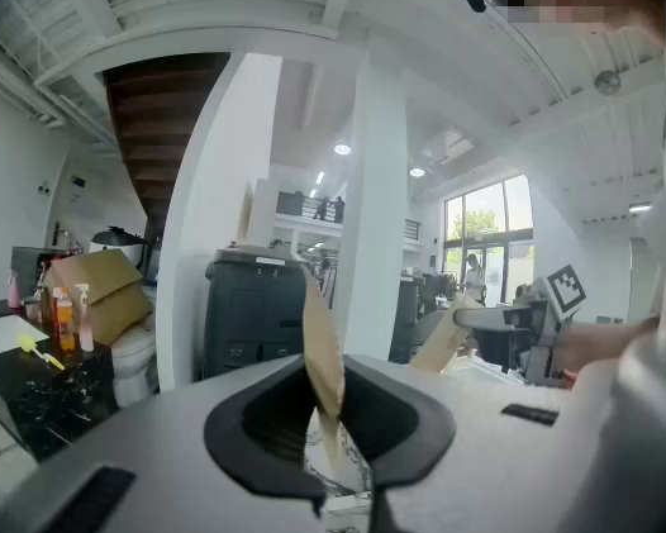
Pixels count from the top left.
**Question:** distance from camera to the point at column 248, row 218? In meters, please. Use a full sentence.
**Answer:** The scene depth at the point at column 248, row 218 is 2.3 m.

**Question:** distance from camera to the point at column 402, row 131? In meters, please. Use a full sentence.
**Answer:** The scene depth at the point at column 402, row 131 is 0.8 m.

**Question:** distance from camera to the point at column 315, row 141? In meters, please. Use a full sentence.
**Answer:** The scene depth at the point at column 315, row 141 is 4.0 m.

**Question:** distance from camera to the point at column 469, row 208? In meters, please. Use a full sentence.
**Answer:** The scene depth at the point at column 469, row 208 is 5.0 m.

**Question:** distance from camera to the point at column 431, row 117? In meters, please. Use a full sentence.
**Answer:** The scene depth at the point at column 431, row 117 is 2.7 m.

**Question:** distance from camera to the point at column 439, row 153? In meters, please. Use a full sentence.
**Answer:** The scene depth at the point at column 439, row 153 is 3.7 m.

